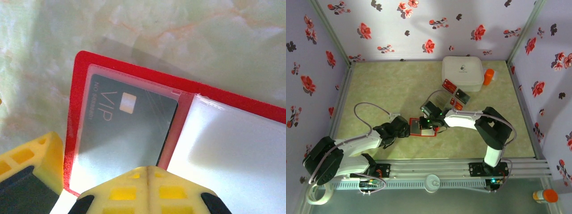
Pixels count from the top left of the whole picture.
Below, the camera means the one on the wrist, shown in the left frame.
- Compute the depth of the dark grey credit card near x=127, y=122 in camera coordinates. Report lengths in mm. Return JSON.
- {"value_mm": 101}
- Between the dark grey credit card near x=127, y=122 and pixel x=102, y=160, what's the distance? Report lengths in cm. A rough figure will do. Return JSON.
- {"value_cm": 3}
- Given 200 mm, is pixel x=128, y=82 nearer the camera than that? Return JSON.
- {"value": true}
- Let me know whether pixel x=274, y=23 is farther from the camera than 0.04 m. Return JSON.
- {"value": true}
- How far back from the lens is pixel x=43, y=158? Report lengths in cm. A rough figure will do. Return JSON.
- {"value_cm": 10}
